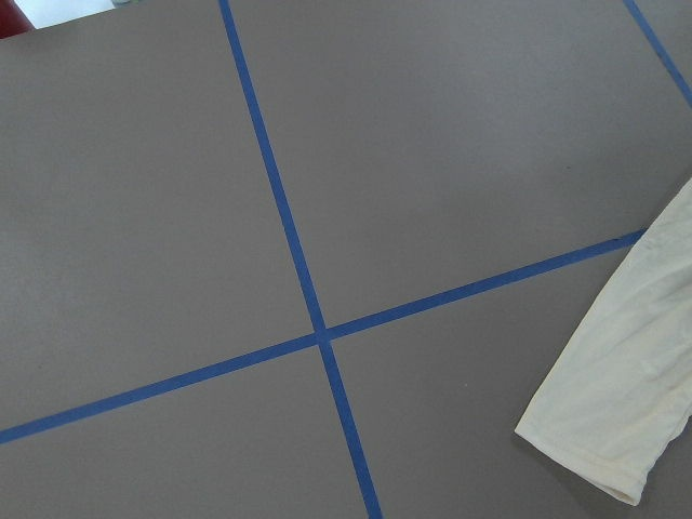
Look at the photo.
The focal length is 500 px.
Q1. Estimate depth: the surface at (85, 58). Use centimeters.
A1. 50.9

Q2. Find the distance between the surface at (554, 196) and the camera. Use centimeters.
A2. 44.9

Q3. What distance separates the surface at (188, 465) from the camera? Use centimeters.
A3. 38.5

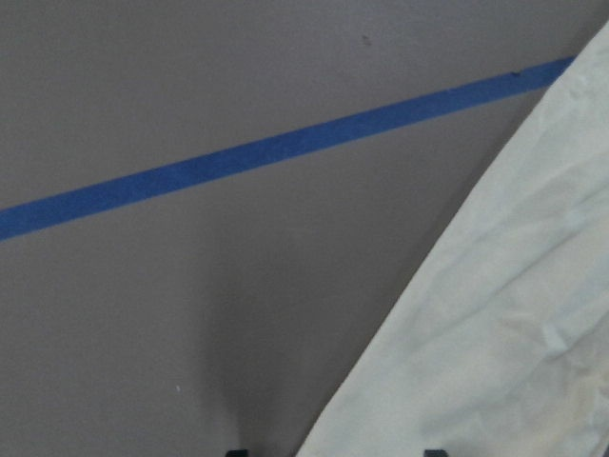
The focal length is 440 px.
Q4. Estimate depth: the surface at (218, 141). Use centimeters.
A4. 16.5

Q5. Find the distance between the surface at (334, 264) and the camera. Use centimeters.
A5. 16.8

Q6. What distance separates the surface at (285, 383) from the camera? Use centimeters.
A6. 16.1

